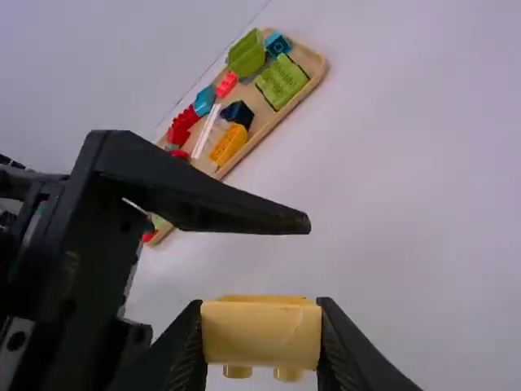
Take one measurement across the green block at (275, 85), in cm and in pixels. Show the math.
True size ≈ 5.8 cm
Endpoints: (264, 97), (297, 65)
Size in the image = √((297 - 264)² + (97 - 65)²) = 46 px
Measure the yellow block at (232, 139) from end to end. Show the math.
True size ≈ 6.1 cm
Endpoints: (215, 162), (243, 127)
Size in the image = √((243 - 215)² + (162 - 127)²) = 45 px
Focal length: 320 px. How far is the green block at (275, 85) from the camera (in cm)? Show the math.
Depth = focal length · true size / size in the image = 320 · 5.8 / 46 = 40.3 cm
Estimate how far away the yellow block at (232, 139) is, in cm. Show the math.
Depth = focal length · true size / size in the image = 320 · 6.1 / 45 = 43.4 cm
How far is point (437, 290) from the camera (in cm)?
20.7
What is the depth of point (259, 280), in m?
0.313
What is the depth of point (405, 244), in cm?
23.6
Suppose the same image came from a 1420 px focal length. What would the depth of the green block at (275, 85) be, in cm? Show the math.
Depth = focal length · true size / size in the image = 1420 · 5.8 / 46 = 179.0 cm
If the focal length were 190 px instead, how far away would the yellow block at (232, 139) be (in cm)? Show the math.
Depth = focal length · true size / size in the image = 190 · 6.1 / 45 = 25.8 cm
